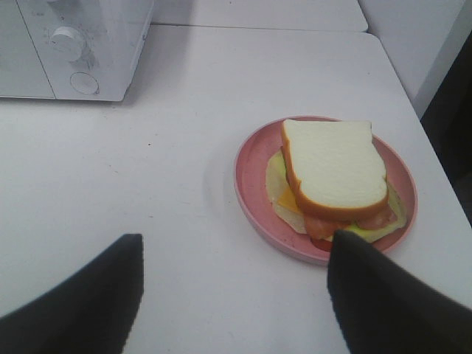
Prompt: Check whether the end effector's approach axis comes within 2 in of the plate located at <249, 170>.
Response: Nope

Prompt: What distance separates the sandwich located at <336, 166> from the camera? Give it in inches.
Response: 15.8 in

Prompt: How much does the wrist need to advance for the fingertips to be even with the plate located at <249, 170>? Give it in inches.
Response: 12.4 in

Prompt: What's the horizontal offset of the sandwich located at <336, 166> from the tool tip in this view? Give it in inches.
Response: Right 4.5 in

